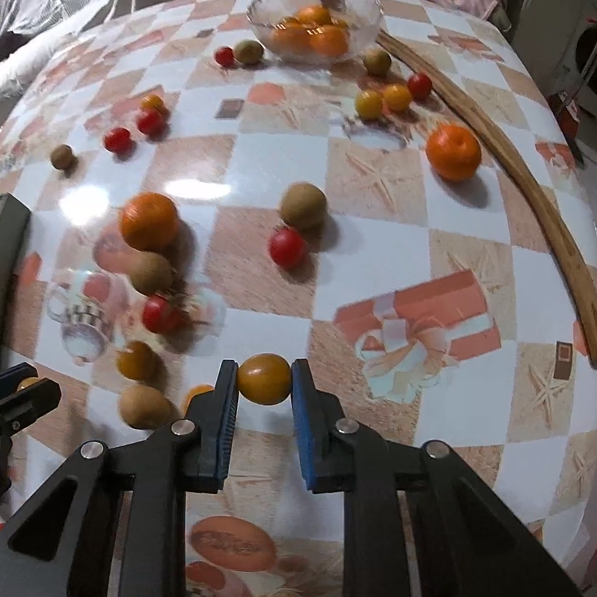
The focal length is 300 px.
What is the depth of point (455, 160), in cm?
14.3
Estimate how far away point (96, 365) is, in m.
0.17
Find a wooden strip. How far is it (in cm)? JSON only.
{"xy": [462, 106], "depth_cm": 16.7}
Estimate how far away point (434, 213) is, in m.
0.16
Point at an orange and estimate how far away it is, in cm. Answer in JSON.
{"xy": [454, 154], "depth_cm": 14.2}
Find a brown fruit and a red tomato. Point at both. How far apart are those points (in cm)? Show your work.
Brown fruit: pixel (304, 203), depth: about 15.3 cm
Red tomato: pixel (287, 245), depth: about 15.5 cm
Offset across the image: about 2.4 cm
Depth offset = 15.5 - 15.3 = 0.2 cm
Total distance = sqrt(offset across the image^2 + depth offset^2) = sqrt(2.4^2 + 0.2^2) = 2.4 cm
